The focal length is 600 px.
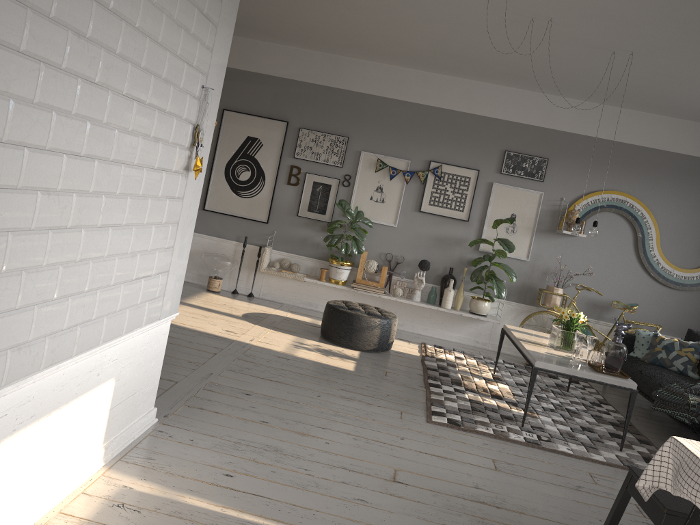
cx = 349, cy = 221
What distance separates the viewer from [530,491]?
3304mm

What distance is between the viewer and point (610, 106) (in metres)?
6.83

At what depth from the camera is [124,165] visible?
2.26 meters

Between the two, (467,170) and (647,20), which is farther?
(467,170)

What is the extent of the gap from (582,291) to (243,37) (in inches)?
195

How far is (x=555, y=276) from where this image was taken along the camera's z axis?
6.70 m

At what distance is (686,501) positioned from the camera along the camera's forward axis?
2.40m

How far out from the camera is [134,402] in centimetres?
290

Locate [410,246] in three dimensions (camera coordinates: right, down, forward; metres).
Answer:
(0.71, 0.30, 7.06)

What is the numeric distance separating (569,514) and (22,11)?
3241 mm

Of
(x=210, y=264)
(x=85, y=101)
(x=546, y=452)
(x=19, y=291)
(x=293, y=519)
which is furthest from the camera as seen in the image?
(x=210, y=264)

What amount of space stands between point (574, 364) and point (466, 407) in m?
0.86

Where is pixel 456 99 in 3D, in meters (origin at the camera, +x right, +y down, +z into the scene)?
(1.24, -1.41, 6.99)

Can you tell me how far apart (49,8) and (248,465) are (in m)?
2.20

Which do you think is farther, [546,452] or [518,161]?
[518,161]

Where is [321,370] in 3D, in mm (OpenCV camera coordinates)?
(-223, 1175, 4750)

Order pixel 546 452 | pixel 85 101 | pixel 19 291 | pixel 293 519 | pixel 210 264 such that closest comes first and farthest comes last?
pixel 19 291, pixel 85 101, pixel 293 519, pixel 546 452, pixel 210 264

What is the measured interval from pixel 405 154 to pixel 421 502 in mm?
4666

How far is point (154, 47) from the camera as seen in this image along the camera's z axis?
7.52ft

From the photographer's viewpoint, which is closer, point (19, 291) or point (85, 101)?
point (19, 291)

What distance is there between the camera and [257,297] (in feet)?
23.6

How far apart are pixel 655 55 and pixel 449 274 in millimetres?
3103

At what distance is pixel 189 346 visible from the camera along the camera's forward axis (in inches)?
184
